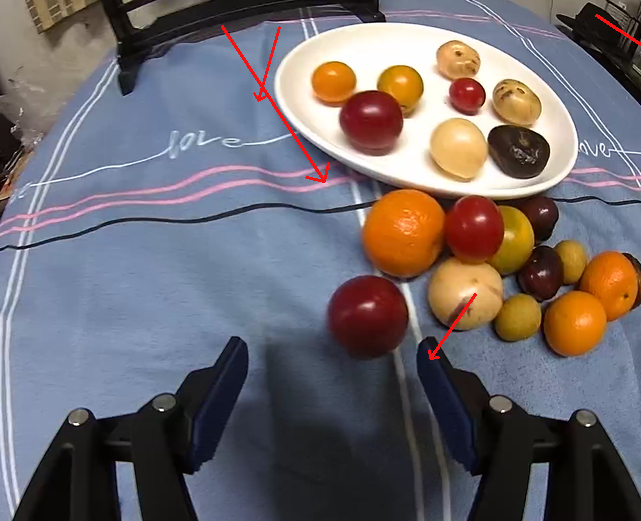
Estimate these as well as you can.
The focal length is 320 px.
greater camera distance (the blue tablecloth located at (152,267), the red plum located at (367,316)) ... The blue tablecloth.
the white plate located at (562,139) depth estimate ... 18.6 cm.
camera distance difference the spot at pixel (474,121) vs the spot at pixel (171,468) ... 16.9 cm.
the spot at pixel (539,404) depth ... 12.7 cm.
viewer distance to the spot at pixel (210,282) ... 17.1 cm.
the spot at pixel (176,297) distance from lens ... 16.8 cm.
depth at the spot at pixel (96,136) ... 25.4 cm.
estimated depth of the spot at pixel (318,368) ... 14.8 cm.
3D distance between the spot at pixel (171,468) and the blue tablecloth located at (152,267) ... 15.1 cm.
